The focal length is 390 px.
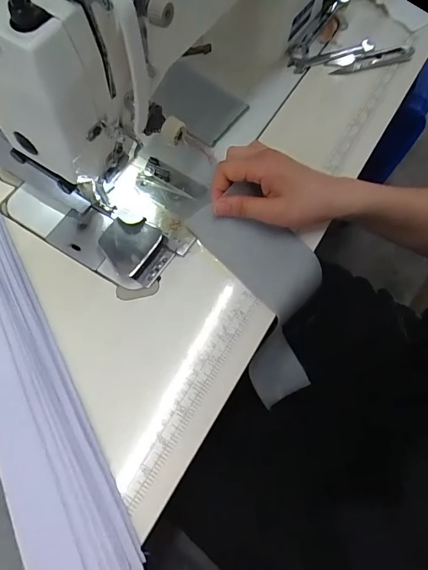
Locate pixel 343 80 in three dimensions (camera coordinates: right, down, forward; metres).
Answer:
(0.165, -0.260, 0.490)

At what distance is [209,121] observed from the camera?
44.7 centimetres

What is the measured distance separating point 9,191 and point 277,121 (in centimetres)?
31.0

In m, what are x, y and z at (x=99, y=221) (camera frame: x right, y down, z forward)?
(-0.120, -0.066, 0.401)

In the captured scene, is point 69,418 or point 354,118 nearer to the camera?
point 69,418

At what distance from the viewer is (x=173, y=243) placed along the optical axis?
15.35 inches

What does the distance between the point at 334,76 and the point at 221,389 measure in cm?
41.6

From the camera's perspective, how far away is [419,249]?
17.00 inches

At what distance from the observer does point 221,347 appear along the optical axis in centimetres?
36.0

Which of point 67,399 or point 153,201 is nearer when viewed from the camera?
point 67,399

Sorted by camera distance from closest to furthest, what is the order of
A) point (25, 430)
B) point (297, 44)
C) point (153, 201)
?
point (25, 430)
point (153, 201)
point (297, 44)

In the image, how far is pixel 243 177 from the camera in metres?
0.371

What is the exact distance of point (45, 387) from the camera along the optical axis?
330mm

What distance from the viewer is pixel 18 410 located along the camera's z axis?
1.057 ft

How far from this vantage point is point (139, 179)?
0.420 metres

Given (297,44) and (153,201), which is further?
(297,44)

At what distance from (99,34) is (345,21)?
450 mm

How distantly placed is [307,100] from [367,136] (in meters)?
0.087

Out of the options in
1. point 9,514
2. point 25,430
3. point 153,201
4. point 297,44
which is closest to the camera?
point 9,514

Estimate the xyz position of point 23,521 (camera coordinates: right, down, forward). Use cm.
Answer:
(-14.2, 17.6, 28.6)

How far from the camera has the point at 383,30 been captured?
51.9cm

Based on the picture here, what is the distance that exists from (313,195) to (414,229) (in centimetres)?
13.3

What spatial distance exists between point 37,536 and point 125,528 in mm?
63
